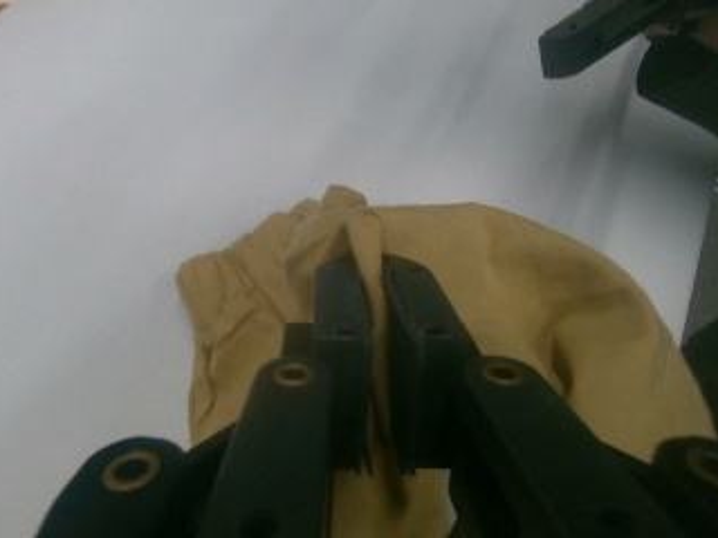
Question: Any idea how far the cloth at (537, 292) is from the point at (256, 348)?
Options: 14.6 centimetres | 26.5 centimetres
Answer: 14.6 centimetres

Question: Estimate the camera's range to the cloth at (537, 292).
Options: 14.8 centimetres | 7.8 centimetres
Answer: 14.8 centimetres

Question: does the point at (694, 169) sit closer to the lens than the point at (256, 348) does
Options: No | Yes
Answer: No

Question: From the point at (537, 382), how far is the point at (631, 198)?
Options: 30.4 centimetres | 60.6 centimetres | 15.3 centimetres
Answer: 30.4 centimetres

